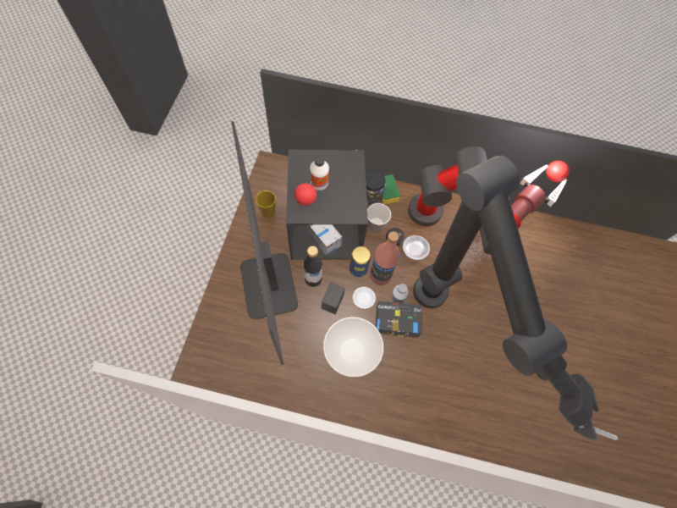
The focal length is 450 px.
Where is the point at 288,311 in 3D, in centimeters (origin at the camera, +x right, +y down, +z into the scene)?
(-16.6, 19.1, 150.9)

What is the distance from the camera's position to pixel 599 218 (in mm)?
1900

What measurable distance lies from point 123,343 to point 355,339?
1.242 metres

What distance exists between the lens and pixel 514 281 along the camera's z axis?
97.2 cm

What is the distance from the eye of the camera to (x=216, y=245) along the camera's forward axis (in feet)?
7.682

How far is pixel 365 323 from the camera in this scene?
146.2 cm

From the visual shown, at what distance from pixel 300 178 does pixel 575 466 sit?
3.974ft

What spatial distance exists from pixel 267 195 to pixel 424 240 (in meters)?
0.590

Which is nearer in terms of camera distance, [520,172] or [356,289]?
[356,289]

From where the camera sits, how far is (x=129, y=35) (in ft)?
7.078

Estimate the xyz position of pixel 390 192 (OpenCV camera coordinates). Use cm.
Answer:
(19.5, -23.0, 169.1)

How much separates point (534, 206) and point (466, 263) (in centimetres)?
31.3

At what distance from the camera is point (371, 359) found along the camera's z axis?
4.733 ft

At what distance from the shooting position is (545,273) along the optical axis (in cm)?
161.9

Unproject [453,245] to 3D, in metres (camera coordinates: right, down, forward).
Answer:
(0.305, -0.021, 1.200)

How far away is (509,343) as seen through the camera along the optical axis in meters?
0.994

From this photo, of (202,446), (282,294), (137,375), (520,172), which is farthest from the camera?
(202,446)

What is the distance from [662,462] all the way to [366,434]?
1051 mm

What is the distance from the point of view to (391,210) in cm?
170.3

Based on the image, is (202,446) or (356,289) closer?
(356,289)

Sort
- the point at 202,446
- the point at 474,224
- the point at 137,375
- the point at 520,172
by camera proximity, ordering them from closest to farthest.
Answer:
the point at 137,375
the point at 474,224
the point at 520,172
the point at 202,446

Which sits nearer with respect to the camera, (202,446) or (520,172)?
(520,172)

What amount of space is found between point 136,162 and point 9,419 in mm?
1390
